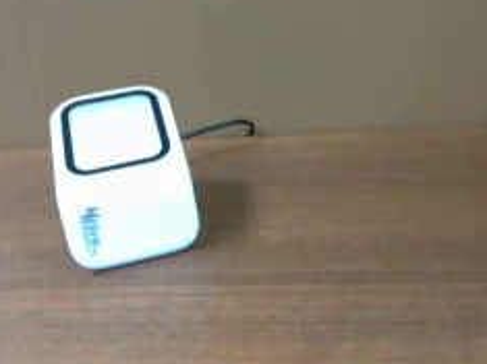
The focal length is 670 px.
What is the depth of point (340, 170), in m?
0.561
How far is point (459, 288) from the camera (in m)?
0.410
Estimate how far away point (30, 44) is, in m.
0.617
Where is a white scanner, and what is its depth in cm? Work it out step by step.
Position in the image: (125, 193)
Opposite edges: (56, 192), (184, 159)
Apparent span = √((184 − 56)² + (192 − 159)²) = 132 px
Actual span ≈ 8.7 cm
Distance = focal length × actual span / apparent span = 670 × 8.7 / 132 = 44.2 cm
